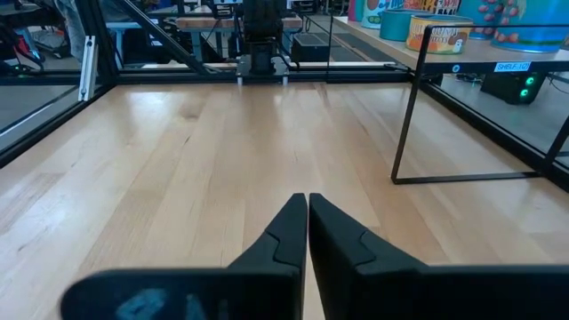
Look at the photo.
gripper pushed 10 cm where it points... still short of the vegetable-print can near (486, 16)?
Yes
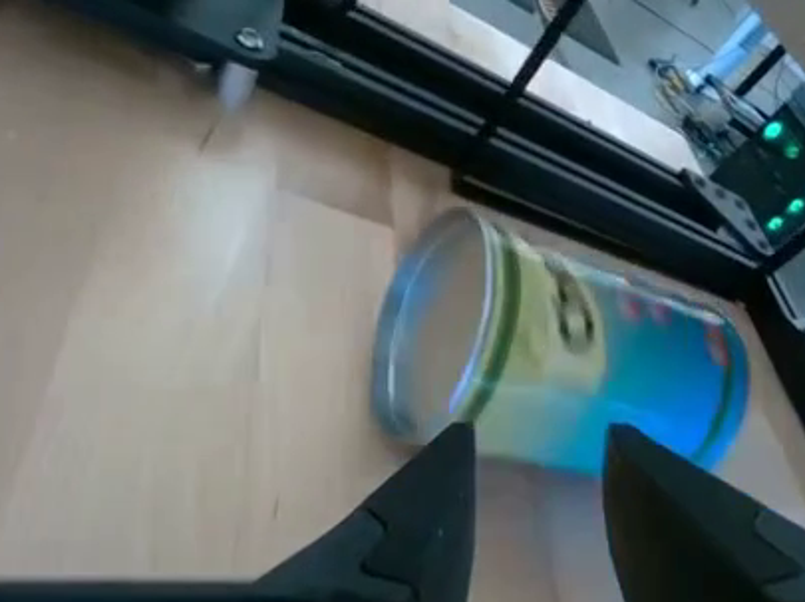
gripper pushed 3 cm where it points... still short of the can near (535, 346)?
Yes
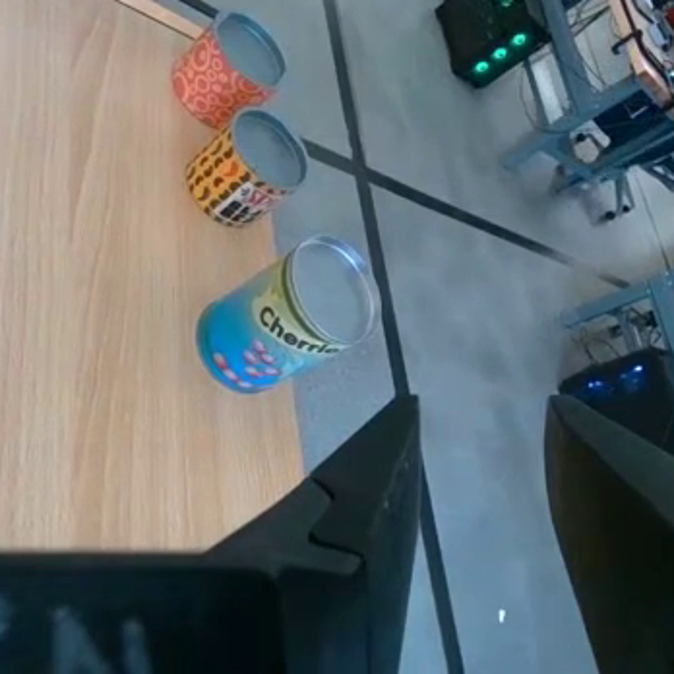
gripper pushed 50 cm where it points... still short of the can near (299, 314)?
No
